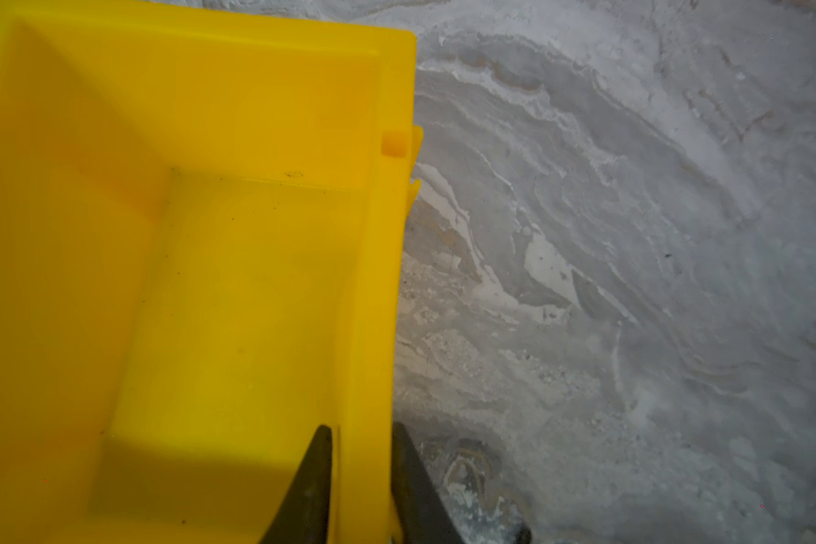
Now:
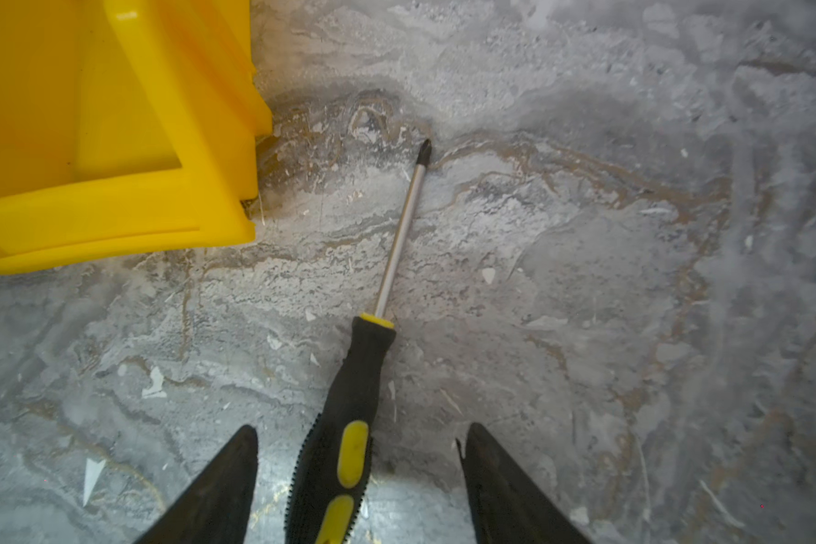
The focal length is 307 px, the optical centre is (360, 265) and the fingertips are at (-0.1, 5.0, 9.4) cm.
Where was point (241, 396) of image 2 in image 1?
out of view
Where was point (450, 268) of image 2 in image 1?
out of view
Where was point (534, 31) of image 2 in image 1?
[635, 428]
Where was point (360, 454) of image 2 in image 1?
out of view
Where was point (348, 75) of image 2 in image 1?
[450, 413]
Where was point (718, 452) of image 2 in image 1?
out of view
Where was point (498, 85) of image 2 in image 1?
[598, 478]
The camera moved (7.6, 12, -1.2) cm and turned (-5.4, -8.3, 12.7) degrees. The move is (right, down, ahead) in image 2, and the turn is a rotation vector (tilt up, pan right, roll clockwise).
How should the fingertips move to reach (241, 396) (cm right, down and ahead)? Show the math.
In image 1: out of view, so can't triangulate
Depth by eye ≈ 13.3 cm
Right of the camera ≈ -5.1 cm
Down from the camera ≈ 5.3 cm
From the fingertips = (right, down, depth) - fingertips = (-5.1, 5.3, 13.3) - (-0.1, 5.0, 9.4) = (-5.0, 0.3, 3.9) cm
Between the fingers? no
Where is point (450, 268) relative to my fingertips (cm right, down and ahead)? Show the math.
In image 1: out of view, so can't triangulate
Depth by eye ≈ 12.6 cm
Right of the camera = (x - centre x) · depth / focal length = (450 - 360) · 12.6 / 307 = 3.7 cm
Down from the camera = (y - centre y) · depth / focal length = (268 - 265) · 12.6 / 307 = 0.1 cm
From the fingertips = (right, down, depth) - fingertips = (3.7, 0.1, 12.6) - (-0.1, 5.0, 9.4) = (3.8, -4.9, 3.2) cm
Between the fingers? no
